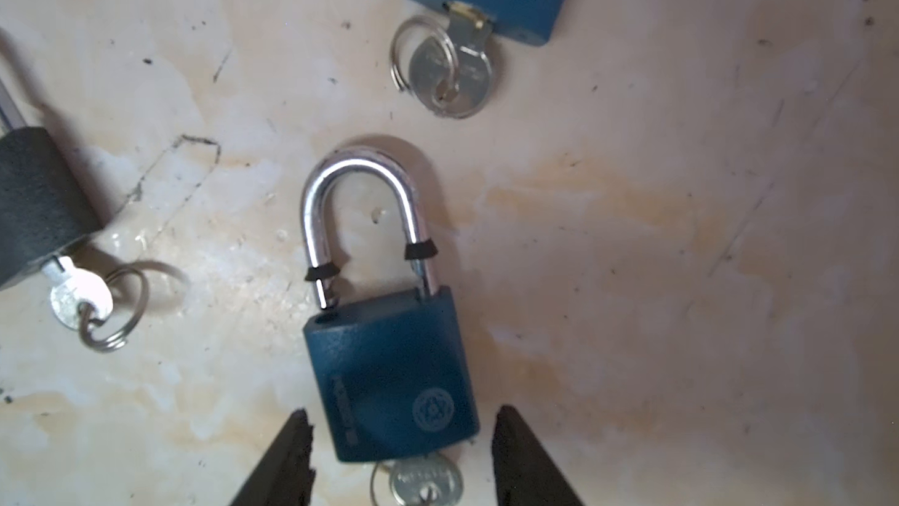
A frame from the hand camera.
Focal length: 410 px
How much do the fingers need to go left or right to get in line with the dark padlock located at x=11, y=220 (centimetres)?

left: 9

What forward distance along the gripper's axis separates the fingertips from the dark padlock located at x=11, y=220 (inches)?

1

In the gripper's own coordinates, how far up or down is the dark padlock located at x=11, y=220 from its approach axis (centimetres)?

up: 4

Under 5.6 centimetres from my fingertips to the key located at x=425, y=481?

Yes

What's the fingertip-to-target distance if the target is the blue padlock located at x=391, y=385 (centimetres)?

1

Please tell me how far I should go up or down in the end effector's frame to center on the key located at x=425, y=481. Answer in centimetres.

down: 3

